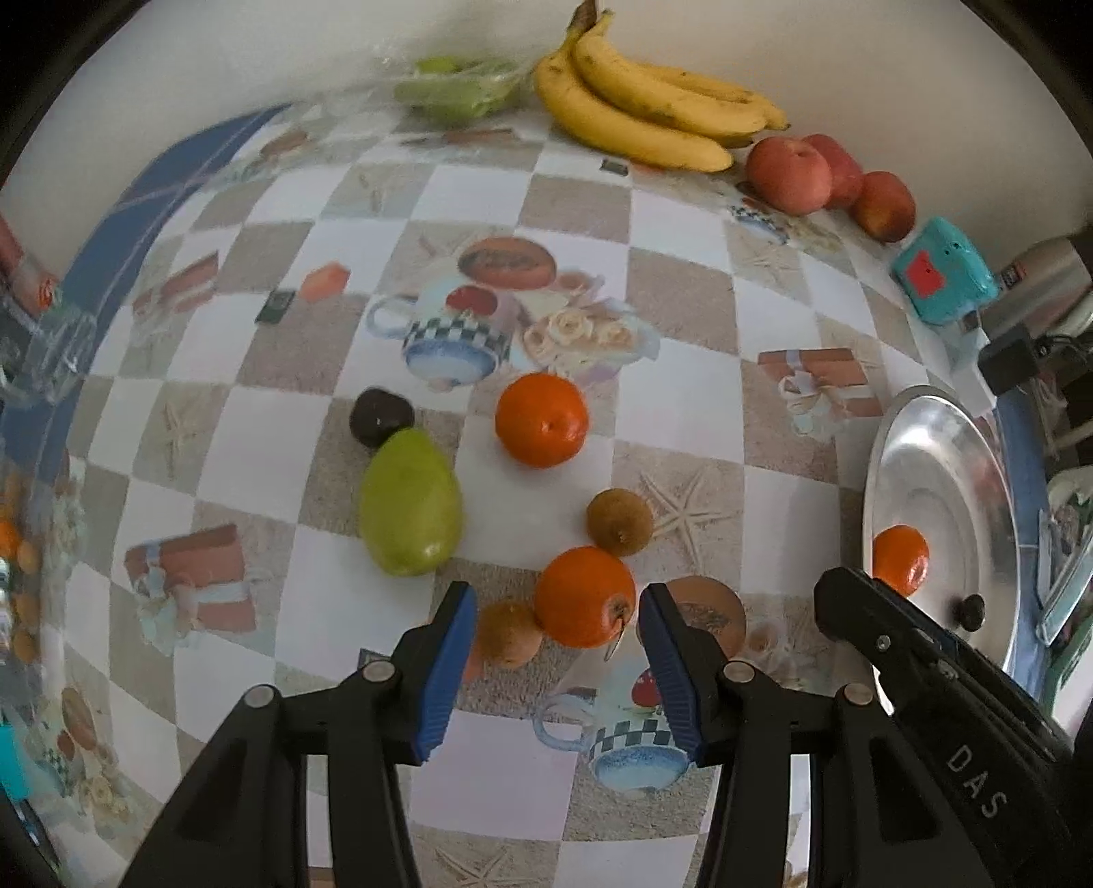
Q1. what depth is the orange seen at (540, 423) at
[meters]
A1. 0.156m

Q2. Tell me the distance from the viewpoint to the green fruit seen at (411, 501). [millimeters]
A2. 136mm

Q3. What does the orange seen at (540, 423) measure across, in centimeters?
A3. 3.5cm

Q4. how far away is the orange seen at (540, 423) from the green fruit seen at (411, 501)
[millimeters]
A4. 55mm

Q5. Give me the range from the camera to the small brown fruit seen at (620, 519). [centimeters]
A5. 15.6cm

